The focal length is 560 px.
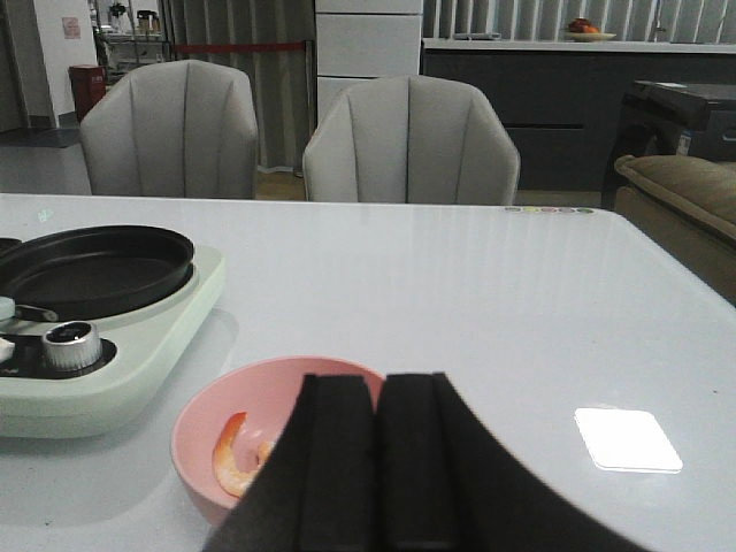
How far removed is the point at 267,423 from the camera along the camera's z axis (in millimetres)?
373

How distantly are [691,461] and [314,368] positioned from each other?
0.261 meters

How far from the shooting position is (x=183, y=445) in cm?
31.4

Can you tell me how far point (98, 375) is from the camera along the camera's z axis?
363 millimetres

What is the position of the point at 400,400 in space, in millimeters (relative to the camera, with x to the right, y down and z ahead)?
(7, 26, 107)

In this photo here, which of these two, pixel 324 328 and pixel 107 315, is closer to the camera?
pixel 107 315

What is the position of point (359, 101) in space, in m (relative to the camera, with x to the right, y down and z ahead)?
(-0.012, -0.372, 1.313)

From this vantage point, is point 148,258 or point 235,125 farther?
point 235,125

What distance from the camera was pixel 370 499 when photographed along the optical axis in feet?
0.262

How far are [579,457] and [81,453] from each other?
33.5 centimetres

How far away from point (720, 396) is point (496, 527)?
0.471 metres

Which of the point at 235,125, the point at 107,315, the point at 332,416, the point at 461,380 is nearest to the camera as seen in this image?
the point at 332,416

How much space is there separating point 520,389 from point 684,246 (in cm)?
108.8

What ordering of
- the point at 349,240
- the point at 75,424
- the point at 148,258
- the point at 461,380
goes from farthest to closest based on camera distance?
the point at 349,240 → the point at 148,258 → the point at 461,380 → the point at 75,424

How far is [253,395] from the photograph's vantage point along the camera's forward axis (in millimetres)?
371

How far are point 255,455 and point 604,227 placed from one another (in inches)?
26.03

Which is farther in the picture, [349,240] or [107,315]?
[349,240]

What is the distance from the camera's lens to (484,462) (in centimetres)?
8.4

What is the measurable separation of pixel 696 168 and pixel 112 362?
150.8 centimetres

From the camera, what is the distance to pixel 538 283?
25.53 inches

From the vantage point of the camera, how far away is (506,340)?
1.732ft

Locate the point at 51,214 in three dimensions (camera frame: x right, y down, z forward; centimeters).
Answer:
(-46.4, -7.1, 84.6)

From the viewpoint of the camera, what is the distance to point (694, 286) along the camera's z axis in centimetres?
64.5
